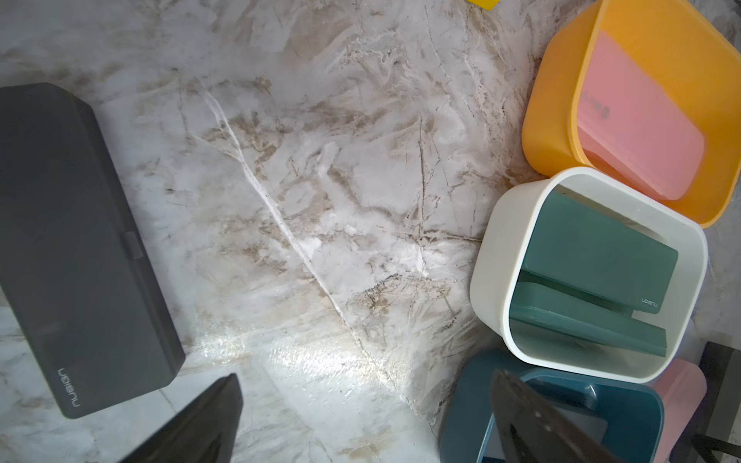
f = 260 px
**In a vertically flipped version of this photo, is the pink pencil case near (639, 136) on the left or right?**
right

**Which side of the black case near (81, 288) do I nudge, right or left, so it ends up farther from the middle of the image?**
right

